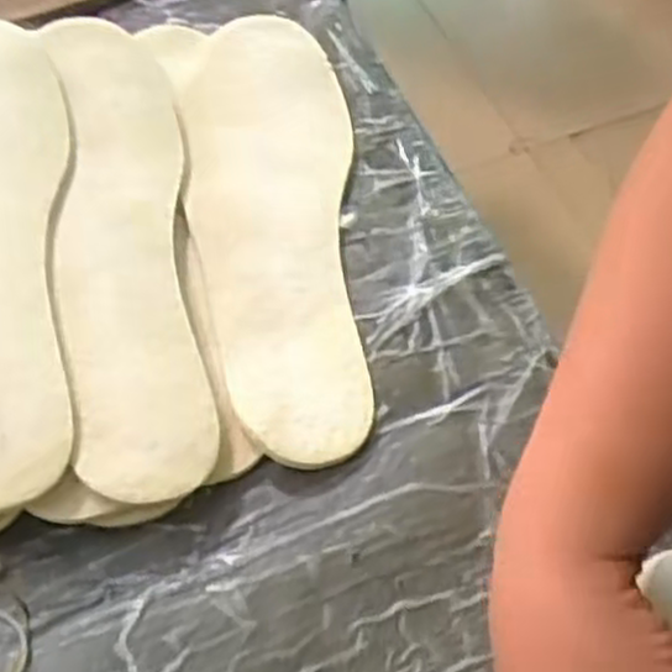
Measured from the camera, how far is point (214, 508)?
0.424 metres

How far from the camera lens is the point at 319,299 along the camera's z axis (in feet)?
1.540

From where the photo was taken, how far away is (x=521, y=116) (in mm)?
1619

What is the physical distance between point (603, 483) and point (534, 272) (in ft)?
4.542

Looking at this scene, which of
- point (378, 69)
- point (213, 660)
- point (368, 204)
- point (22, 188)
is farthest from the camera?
point (378, 69)

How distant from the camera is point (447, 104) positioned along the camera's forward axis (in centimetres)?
161.3

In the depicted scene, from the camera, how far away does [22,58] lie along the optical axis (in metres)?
0.497

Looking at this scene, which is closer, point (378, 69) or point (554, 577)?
point (554, 577)

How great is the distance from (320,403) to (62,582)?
0.433 ft

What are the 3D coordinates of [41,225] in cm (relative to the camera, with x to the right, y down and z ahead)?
(-13.5, -5.0, 45.1)

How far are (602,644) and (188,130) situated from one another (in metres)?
0.337

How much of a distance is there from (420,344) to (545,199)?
122.0 centimetres

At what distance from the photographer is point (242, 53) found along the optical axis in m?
0.544

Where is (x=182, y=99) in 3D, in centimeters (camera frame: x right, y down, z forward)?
(-8.1, -12.5, 52.0)

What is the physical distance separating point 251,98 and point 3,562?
0.884 feet

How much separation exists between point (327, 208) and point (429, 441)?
0.136 m

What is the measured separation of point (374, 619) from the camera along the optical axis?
0.396 metres

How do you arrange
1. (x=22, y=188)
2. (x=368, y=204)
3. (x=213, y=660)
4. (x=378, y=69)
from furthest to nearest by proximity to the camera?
(x=378, y=69) > (x=368, y=204) > (x=22, y=188) > (x=213, y=660)

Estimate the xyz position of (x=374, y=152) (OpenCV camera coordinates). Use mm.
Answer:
(21, -98, 528)

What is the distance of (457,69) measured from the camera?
169.7cm

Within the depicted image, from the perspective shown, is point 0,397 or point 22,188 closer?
point 0,397

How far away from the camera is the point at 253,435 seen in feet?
1.390
